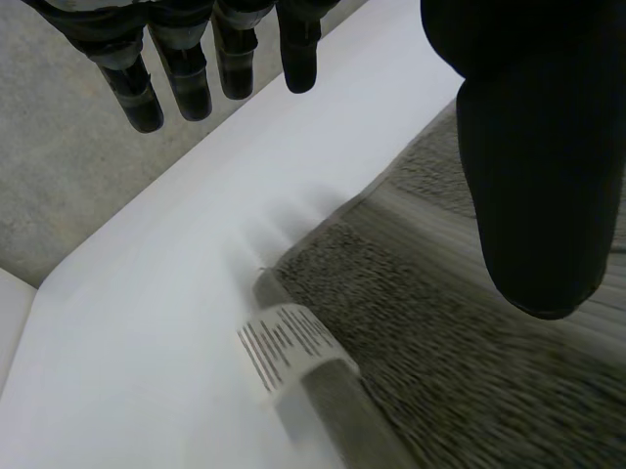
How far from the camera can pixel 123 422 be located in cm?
24.3

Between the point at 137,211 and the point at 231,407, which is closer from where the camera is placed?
the point at 231,407

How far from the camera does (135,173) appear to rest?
56.0cm

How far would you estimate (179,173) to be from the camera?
0.528 m

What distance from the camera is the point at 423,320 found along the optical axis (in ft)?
0.577

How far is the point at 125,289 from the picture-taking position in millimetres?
371

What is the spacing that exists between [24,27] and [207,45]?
20.9cm

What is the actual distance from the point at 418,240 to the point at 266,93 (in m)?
0.428

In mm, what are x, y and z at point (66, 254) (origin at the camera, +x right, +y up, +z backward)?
(-365, -25, -561)

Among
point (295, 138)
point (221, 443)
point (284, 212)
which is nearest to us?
point (221, 443)

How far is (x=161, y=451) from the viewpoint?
0.209 meters

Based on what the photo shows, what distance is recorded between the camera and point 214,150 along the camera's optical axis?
1.665ft

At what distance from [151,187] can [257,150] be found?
224mm

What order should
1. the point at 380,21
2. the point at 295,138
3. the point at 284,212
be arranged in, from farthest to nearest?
1. the point at 380,21
2. the point at 295,138
3. the point at 284,212

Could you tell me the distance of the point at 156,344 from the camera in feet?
0.921

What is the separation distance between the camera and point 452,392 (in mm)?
148

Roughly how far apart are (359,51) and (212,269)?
1.078ft

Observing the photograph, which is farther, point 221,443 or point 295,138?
point 295,138

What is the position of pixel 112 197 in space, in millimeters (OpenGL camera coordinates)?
(-295, 59, -560)

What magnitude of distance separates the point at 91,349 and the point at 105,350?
2.5cm

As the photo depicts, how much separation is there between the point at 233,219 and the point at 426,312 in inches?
8.54

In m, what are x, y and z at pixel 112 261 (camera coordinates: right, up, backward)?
(-0.231, -0.027, -0.440)

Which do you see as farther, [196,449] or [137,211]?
[137,211]
